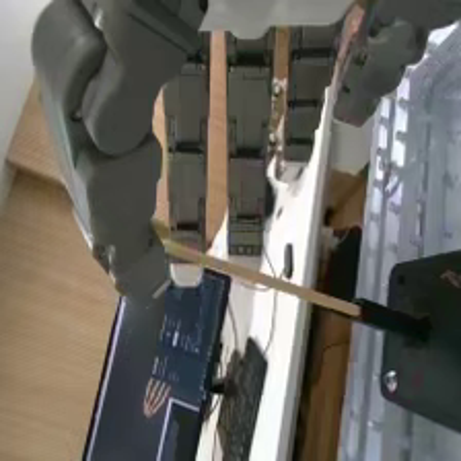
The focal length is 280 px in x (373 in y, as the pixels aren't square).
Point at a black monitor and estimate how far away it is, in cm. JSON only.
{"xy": [161, 357], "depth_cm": 84.8}
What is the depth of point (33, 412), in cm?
224.7
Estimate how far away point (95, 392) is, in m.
2.329
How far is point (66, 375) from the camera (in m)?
2.321
